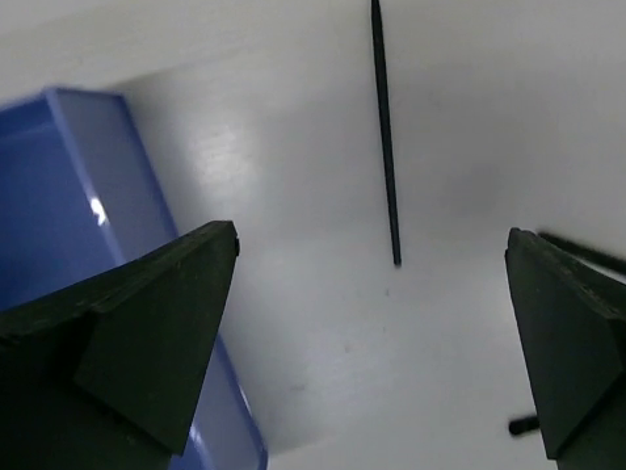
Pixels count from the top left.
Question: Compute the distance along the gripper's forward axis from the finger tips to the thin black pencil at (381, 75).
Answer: Approx. 14.6 centimeters.

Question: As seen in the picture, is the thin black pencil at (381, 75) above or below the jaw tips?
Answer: Above.

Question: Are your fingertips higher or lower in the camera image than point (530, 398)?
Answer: Higher.

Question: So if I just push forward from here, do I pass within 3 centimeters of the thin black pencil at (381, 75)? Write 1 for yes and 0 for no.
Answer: 0

